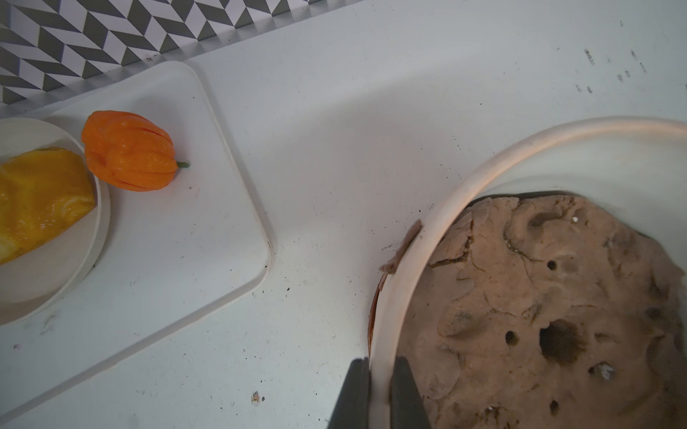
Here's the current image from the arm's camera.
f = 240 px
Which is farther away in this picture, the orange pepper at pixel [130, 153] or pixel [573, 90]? pixel [573, 90]
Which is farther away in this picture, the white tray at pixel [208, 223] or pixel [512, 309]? the white tray at pixel [208, 223]
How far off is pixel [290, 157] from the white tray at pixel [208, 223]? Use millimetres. approx. 104 mm
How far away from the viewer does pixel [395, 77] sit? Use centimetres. approx. 26.7 cm
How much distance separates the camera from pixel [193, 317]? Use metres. approx. 0.229 m
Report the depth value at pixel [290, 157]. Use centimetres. approx. 25.3 cm
